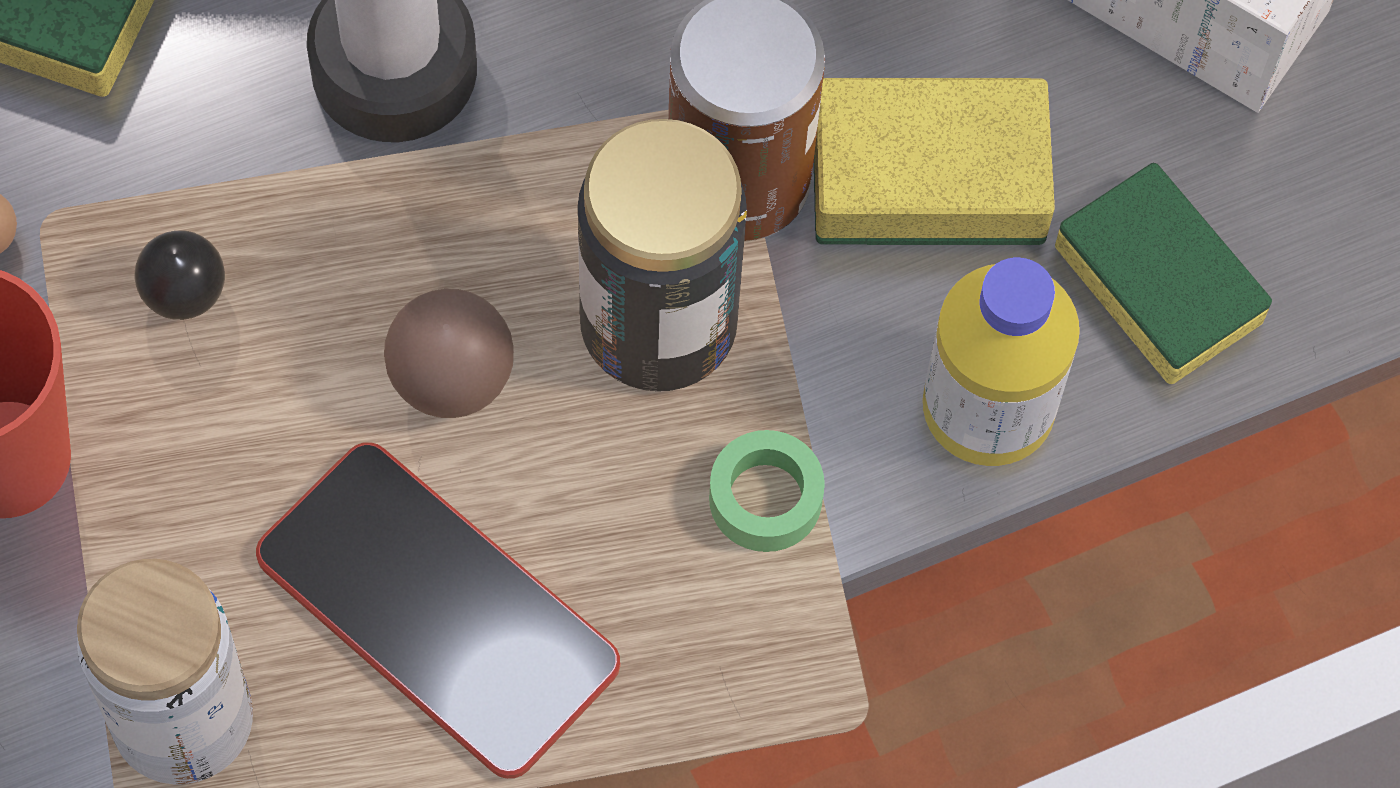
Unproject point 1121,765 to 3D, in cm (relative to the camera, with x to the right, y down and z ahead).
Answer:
(10.7, 9.4, 88.4)

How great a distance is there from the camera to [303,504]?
1.516 metres

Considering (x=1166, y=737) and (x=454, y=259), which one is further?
(x=454, y=259)

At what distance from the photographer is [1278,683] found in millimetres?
894

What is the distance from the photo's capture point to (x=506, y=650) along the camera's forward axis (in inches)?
58.74

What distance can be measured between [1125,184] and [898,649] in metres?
0.930

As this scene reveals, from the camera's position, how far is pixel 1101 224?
1561mm

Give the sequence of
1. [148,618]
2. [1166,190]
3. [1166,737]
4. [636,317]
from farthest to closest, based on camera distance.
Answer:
[1166,190] > [636,317] > [148,618] > [1166,737]

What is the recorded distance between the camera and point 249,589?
1509mm

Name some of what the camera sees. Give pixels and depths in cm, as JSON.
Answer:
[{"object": "can", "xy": [753, 98], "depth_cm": 147.1}]

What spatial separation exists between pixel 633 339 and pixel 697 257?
79 mm

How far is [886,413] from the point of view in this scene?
60.97 inches

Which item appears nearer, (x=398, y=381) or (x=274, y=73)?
(x=398, y=381)

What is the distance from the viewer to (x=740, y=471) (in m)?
1.532

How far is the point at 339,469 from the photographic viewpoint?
152.3 centimetres

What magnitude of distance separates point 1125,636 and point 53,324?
1.195m

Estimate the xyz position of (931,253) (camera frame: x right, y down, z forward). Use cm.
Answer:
(10.5, -6.4, 158.0)

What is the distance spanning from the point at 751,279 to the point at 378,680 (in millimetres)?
250
